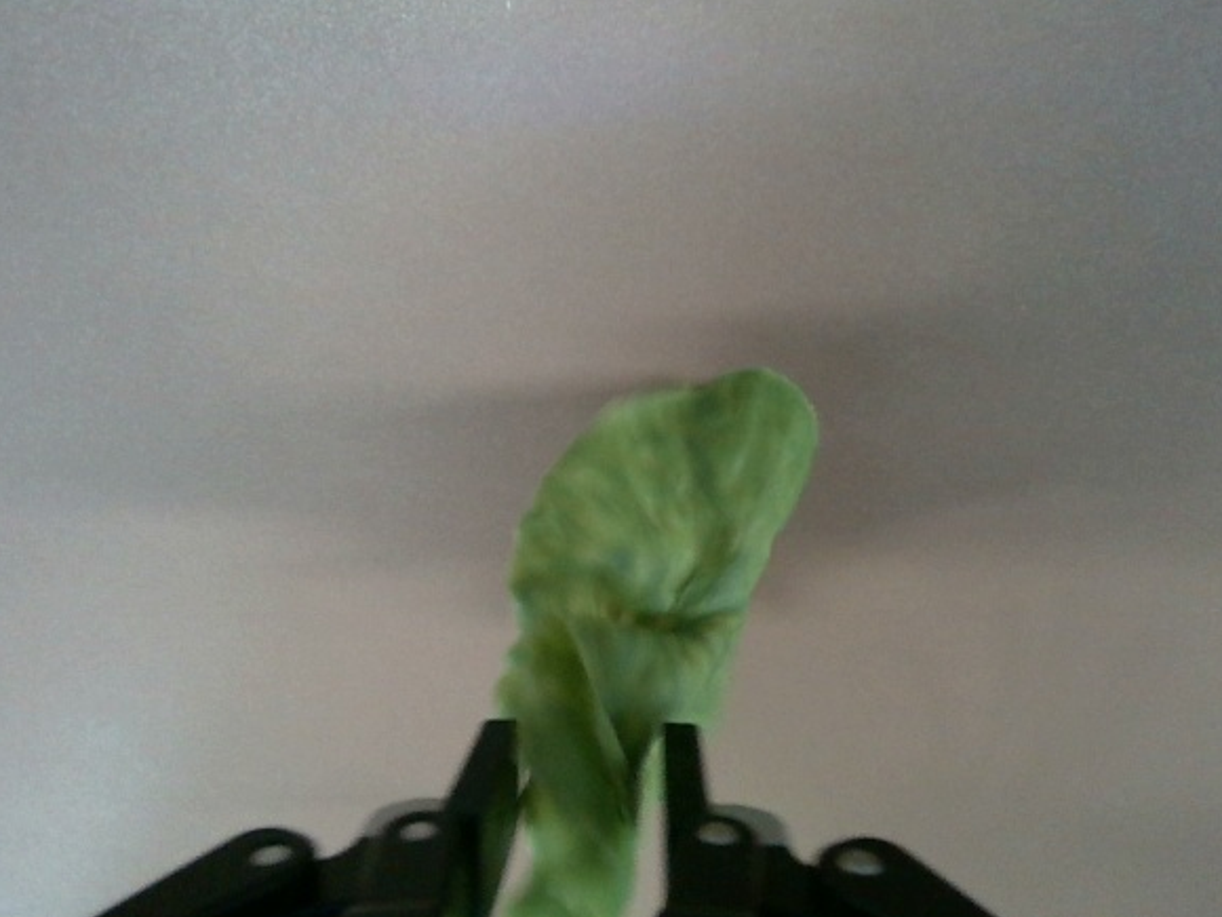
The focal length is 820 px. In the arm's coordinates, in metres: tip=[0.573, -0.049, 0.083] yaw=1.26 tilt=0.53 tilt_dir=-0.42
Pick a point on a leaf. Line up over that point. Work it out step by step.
Leaf: at (639, 603)
Going straight down, the gripper lands at: (589, 794)
Offset right in the picture ≈ 0.009 m
Offset up in the picture ≈ 0.027 m
Picture right, in the arm's axes = (cos(yaw), sin(yaw)) = (cos(1.26), sin(1.26)) = (0.306, 0.952)
Picture up, in the arm's axes = (-sin(yaw), cos(yaw)) = (-0.952, 0.306)
Move = offset right × picture right + offset up × picture up = 0.009 × (0.306, 0.952) + 0.027 × (-0.952, 0.306) = (-0.023, 0.017) m
Target = tip + move = (0.573, -0.049) + (-0.023, 0.017) = (0.550, -0.032) m
Length of the move = √((-0.023)² + 0.017²) = 0.029 m
Lined up before moving (within 0.02 m)? 0.029 ≥ 0.02, so no
